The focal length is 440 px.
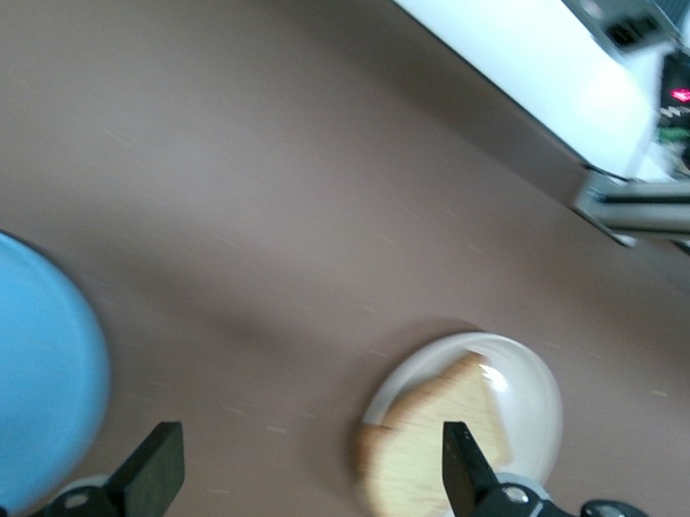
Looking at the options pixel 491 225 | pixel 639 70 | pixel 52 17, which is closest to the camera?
pixel 52 17

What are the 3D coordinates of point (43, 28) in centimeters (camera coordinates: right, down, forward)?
(-18.5, -14.1, 26.8)

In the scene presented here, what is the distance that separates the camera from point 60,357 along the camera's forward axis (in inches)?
11.04

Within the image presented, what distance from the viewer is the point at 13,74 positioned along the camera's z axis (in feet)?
0.871

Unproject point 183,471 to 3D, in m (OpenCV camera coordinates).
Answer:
(-0.055, 0.072, 0.146)

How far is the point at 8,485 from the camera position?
0.276 metres

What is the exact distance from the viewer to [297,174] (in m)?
0.332

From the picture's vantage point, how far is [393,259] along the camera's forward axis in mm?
367

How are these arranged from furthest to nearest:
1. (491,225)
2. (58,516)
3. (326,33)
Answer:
(491,225), (326,33), (58,516)

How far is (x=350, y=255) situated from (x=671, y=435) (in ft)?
1.528

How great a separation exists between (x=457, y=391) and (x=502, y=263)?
0.123 metres

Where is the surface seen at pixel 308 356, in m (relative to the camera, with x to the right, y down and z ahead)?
(-0.030, 0.079, 0.353)

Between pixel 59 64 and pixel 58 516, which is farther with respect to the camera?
pixel 59 64

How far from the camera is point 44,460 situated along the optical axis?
11.04 inches

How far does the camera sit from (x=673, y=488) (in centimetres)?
52.9

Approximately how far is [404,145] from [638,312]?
1.073 ft

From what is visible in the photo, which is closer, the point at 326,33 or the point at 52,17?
the point at 52,17

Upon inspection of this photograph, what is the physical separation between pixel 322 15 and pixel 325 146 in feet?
0.311

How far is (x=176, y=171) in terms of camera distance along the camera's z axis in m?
0.303

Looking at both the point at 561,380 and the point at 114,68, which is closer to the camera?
the point at 114,68

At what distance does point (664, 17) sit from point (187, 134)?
0.390 metres

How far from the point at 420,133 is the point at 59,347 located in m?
0.305

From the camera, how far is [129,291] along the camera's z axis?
0.302 m
